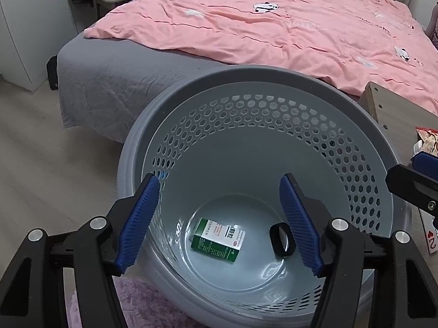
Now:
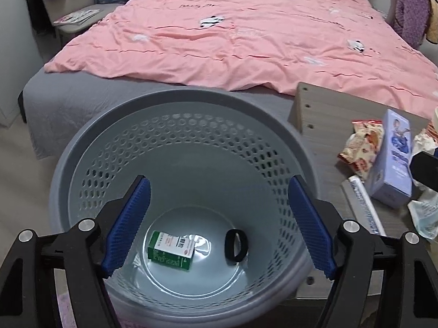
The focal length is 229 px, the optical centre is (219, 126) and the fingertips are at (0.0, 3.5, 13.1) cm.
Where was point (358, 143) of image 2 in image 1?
[429, 149]
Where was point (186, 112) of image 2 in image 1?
[257, 93]
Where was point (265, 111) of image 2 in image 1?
[348, 99]
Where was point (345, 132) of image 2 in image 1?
[411, 138]
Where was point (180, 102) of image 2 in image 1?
[253, 82]
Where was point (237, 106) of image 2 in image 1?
[315, 91]
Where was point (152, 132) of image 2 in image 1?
[218, 113]
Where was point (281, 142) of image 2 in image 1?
[360, 133]
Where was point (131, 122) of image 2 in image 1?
[201, 101]
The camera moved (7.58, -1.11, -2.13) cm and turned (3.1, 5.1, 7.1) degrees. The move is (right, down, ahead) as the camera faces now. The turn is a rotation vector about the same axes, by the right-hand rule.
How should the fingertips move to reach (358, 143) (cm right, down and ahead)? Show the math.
Same point in image 1: (429, 149)
Lens distortion: too large to triangulate
Estimated depth ≈ 23.0 cm
Right of the camera ≈ 16.2 cm
Down from the camera ≈ 2.0 cm
Offset = (right, down, depth) - fingertips = (16.2, 2.0, 23.0) - (0.0, 3.5, 13.1) = (16.2, -1.5, 9.9) cm
Between the fingers? no
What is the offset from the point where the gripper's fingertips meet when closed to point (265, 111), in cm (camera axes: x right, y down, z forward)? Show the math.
Same point in image 1: (348, 99)
Lens distortion: too large to triangulate
Estimated depth ≈ 26.3 cm
Right of the camera ≈ 5.5 cm
Down from the camera ≈ -1.8 cm
Offset = (right, down, depth) - fingertips = (5.5, -1.8, 26.3) - (0.0, 3.5, 13.1) = (5.5, -5.3, 13.2) cm
Between the fingers? no
